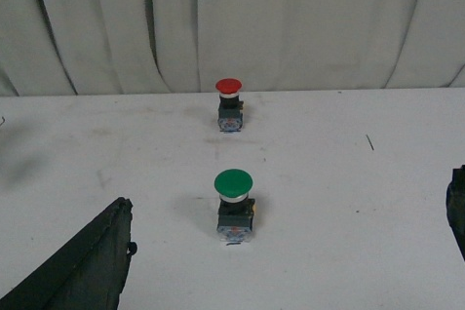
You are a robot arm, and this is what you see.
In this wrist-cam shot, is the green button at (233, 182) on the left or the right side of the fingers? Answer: The green button at (233, 182)? left.
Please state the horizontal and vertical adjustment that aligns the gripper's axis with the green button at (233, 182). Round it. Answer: Go 2 centimetres left and 18 centimetres down.
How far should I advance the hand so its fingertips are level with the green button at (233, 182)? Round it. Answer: 22 centimetres or so.
